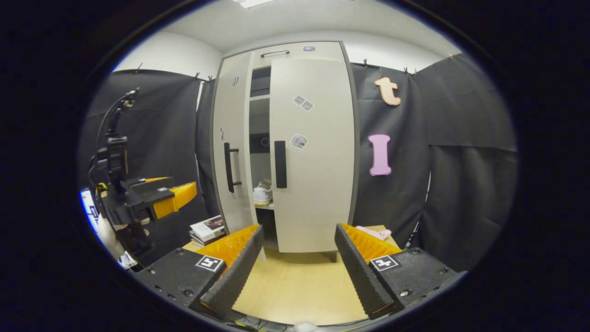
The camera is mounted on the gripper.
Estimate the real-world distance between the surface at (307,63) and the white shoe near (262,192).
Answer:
Roughly 54.0 cm
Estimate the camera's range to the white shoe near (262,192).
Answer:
Roughly 52.3 cm
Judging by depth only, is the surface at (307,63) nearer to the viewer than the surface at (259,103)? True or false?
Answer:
True
